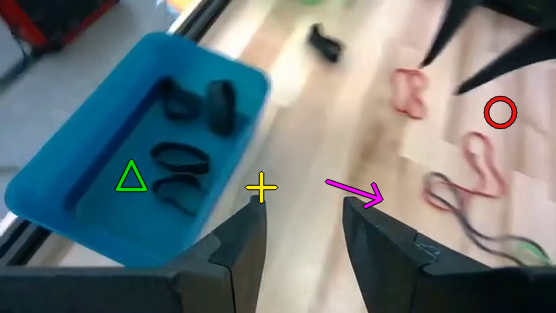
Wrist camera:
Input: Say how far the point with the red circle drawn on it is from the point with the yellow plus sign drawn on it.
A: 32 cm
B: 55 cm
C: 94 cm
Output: A
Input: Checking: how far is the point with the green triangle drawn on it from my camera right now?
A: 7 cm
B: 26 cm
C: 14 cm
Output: B
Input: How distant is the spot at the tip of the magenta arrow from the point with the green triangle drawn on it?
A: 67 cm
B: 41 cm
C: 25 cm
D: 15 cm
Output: C
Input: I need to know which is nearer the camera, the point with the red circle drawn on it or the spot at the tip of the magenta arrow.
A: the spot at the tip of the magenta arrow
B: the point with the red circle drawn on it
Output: A
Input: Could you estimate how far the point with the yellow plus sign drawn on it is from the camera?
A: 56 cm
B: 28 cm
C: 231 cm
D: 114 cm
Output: B
